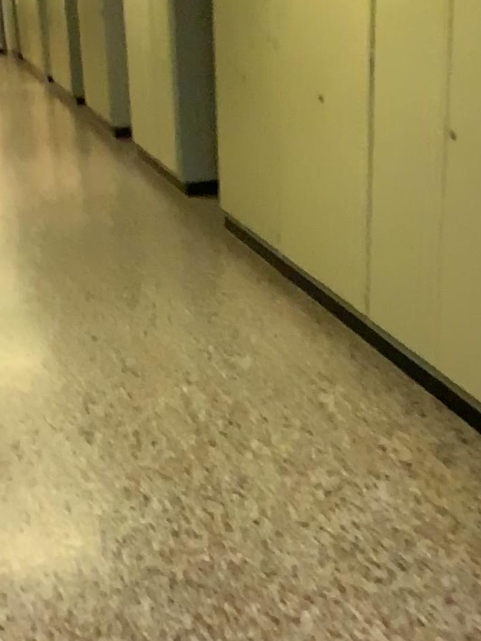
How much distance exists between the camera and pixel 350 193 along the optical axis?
4.51 metres

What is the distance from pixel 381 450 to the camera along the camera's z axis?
3589 mm

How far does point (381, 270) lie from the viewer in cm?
427

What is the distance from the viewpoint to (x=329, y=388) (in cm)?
415

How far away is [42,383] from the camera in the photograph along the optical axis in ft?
14.1

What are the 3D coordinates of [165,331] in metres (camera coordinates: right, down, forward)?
(-0.33, 0.05, 4.83)

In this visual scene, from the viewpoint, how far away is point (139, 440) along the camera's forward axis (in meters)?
3.74

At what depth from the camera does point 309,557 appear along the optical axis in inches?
115

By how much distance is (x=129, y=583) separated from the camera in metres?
2.83

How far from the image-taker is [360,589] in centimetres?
276
